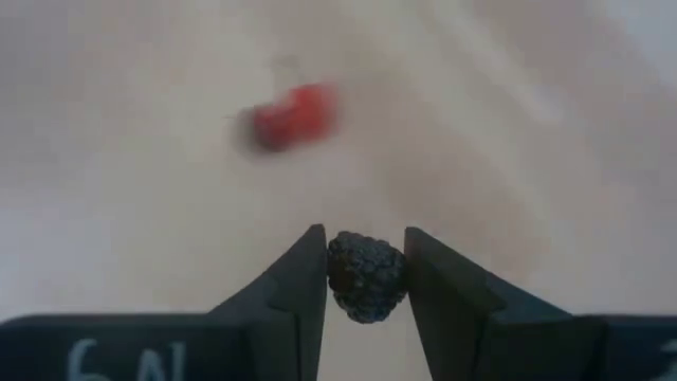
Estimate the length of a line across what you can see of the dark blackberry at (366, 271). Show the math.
Real size: about 2.6 cm
Edges: (365, 236), (369, 323)
Apparent size = sqrt((369 - 365)^2 + (323 - 236)^2) = 87 px
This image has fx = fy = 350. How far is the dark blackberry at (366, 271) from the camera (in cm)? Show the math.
Depth = focal length * real size / apparent size = 350 * 2.6 / 87 = 10.5 cm
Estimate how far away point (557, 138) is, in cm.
18.3
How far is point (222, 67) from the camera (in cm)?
20.3
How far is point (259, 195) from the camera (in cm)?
19.7
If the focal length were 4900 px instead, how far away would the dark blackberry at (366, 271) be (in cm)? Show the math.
Depth = focal length * real size / apparent size = 4900 * 2.6 / 87 = 146.4 cm
